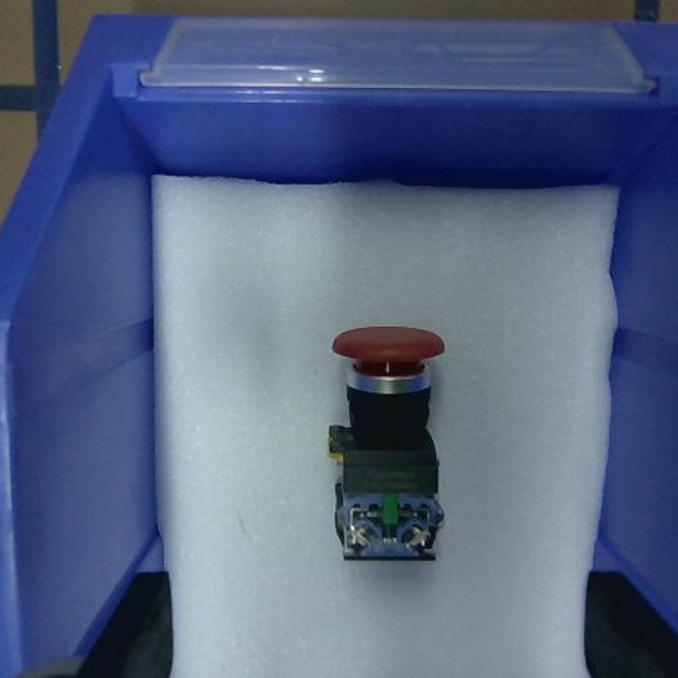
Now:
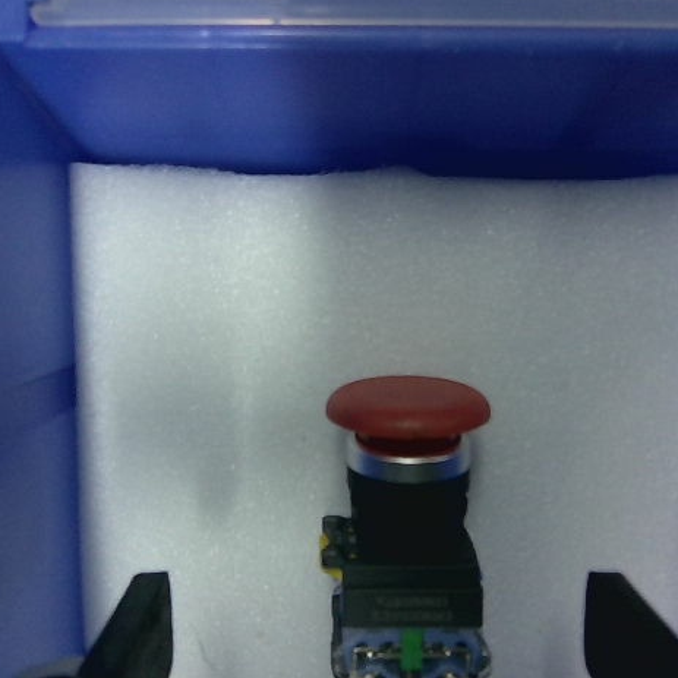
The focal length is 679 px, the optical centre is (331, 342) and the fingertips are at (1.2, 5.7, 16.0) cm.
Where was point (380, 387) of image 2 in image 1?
[370, 332]
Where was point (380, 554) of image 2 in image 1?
[369, 444]
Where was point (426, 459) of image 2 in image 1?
[400, 377]
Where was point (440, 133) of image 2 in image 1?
[411, 157]
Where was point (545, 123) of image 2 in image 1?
[483, 150]
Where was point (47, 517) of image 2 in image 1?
[137, 424]
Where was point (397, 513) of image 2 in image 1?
[381, 415]
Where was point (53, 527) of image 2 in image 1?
[140, 432]
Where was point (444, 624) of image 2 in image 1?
[412, 491]
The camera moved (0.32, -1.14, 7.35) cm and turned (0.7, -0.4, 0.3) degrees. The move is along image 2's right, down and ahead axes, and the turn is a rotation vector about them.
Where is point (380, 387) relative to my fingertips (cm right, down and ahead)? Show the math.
In image 1: (370, 332)
Lens distortion: small
Corrected for the turn = (370, 332) rotated by (-0.7, 0.4, -0.3) degrees = (375, 340)
Parallax in y = 340 - 387 = -47 px
Pixels from centre = 340 - 342 = -2 px
Depth = (focal length * move down - pixels from centre * move ahead) / parallax = (679 * (-1.14) - (-2) * 7.35) / (-47) = (-774.06 - (-14.7)) / (-47) = -759.36 / (-47) = 16.2 cm
Right of the camera = (x - centre x) * depth / focal length = (380 - 331) * 16.2 / 679 = 1.2 cm
Down from the camera = (y - centre y) * depth / focal length = (387 - 342) * 16.2 / 679 = 1.1 cm
From the fingertips = (right, down, depth) - fingertips = (1.2, 1.1, 16.2) - (1.2, 5.7, 16.0) = (0.0, -4.6, 0.2) cm
Between the fingers? no
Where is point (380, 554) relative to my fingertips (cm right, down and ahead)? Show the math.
In image 1: (369, 444)
Lens distortion: small
Corrected for the turn = (369, 444) rotated by (-0.7, 0.4, -0.3) degrees = (374, 452)
Parallax in y = 452 - 554 = -102 px
Pixels from centre = 452 - 342 = 110 px
Depth = (focal length * move down - pixels from centre * move ahead) / parallax = (679 * (-1.14) - 110 * 7.35) / (-102) = (-774.06 - 808.5) / (-102) = -1582.56 / (-102) = 15.5 cm
Right of the camera = (x - centre x) * depth / focal length = (380 - 331) * 15.5 / 679 = 1.1 cm
Down from the camera = (y - centre y) * depth / focal length = (554 - 342) * 15.5 / 679 = 4.8 cm
From the fingertips = (right, down, depth) - fingertips = (1.1, 4.8, 15.5) - (1.2, 5.7, 16.0) = (-0.1, -0.9, -0.5) cm
Between the fingers? yes
